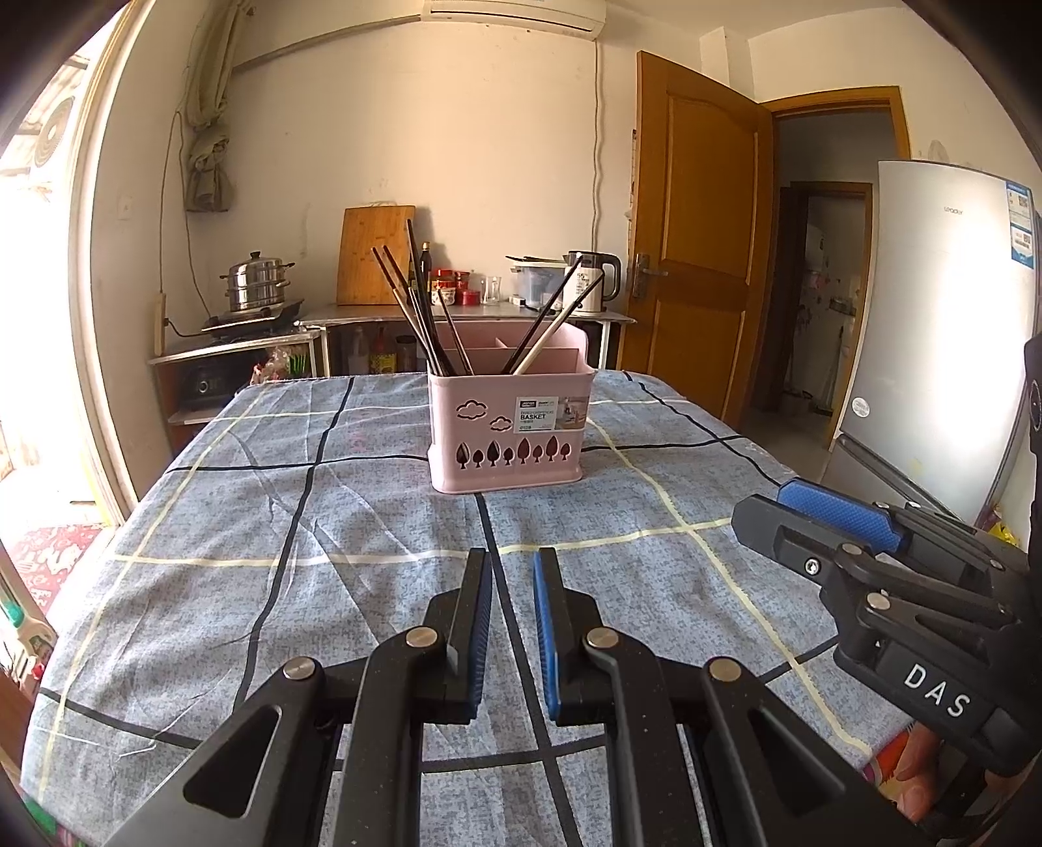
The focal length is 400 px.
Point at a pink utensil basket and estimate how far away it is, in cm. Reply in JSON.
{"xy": [501, 430], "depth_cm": 35.3}
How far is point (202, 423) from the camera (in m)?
1.290
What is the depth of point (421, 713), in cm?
6.5
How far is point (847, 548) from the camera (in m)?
0.088
